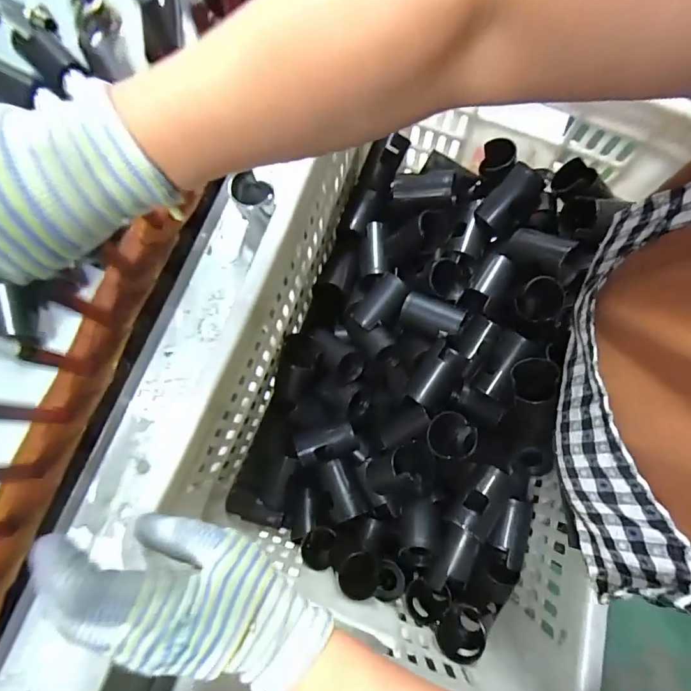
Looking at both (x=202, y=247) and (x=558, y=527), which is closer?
(x=558, y=527)

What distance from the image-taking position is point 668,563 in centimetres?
19.0

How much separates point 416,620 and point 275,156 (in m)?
0.420

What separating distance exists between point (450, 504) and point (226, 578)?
0.247 metres

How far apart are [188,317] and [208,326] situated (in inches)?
0.91

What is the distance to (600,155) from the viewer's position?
43.9cm

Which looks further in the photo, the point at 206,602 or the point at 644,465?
the point at 206,602

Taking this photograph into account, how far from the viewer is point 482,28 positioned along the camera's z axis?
0.214 meters

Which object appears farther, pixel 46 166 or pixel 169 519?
pixel 169 519

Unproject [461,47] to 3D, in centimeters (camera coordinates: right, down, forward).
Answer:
(5.9, -14.9, 22.2)

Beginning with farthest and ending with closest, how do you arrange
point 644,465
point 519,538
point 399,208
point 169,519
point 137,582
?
1. point 399,208
2. point 519,538
3. point 169,519
4. point 137,582
5. point 644,465

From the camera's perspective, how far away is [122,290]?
0.417 meters

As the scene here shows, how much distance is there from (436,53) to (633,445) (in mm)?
219

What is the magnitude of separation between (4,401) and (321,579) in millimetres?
310

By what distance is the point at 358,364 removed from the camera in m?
0.475

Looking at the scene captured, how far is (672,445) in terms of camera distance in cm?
18.8

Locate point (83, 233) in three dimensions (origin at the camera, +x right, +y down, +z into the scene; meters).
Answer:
(-0.126, -0.053, 0.217)

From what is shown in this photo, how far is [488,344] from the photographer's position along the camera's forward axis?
43.5 centimetres

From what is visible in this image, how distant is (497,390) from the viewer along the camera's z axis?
40.7 cm

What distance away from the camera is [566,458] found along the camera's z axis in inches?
10.19

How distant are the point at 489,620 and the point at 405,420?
20.9 centimetres

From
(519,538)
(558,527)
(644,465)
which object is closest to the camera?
(644,465)

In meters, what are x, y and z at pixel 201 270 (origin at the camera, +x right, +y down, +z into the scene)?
(-0.149, -0.075, 0.457)
